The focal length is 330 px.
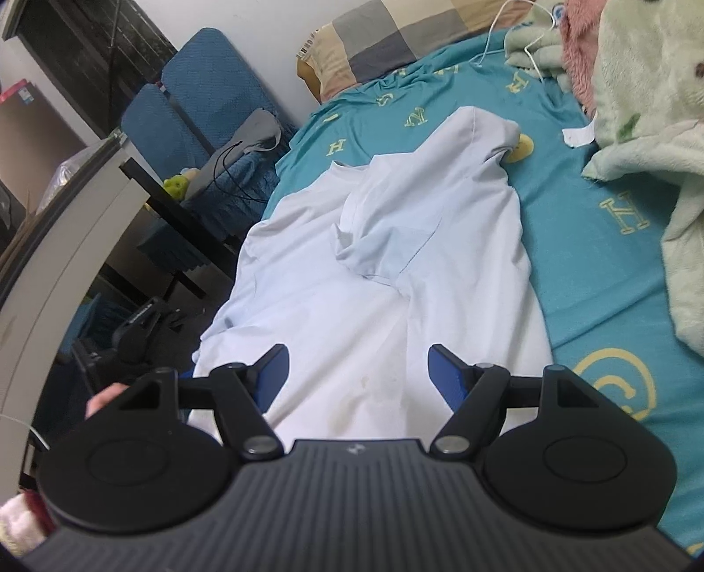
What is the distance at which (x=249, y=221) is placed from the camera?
115.7 cm

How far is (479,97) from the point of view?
0.476 metres

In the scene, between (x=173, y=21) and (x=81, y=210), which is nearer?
(x=81, y=210)

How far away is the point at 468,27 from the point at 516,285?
79.8cm

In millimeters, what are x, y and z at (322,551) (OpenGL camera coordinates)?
(-5, -37, -32)

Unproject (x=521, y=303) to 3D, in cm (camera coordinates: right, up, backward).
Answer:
(11.7, -2.1, -21.2)

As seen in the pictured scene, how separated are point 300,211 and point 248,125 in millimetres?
972

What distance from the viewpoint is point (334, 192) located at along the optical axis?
1.527 ft

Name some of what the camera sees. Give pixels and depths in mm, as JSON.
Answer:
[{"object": "teal bed sheet", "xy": [606, 282], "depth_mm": 207}]

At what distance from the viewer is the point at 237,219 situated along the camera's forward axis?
114.5 cm

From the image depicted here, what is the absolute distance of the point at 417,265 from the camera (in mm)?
279

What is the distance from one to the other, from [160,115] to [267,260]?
123.1 cm

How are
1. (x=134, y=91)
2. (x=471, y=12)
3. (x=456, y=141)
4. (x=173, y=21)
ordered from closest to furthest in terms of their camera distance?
(x=456, y=141) → (x=471, y=12) → (x=173, y=21) → (x=134, y=91)

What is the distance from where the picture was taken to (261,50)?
1.035 meters

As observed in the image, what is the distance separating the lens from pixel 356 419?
224 mm

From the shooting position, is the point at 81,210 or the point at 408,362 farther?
the point at 81,210

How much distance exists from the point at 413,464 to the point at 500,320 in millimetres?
183

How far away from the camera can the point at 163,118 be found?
115.8 centimetres
